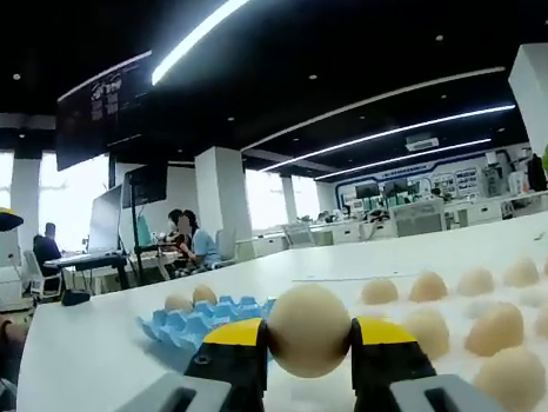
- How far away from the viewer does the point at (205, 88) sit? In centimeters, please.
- 279.8 cm.
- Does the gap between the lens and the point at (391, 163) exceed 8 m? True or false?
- False.
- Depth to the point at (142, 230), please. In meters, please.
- 1.916 m.
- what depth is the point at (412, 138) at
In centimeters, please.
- 438.7 cm.
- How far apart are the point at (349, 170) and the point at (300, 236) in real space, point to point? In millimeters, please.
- 2768 mm.
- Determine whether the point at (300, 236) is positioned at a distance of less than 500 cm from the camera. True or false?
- True.
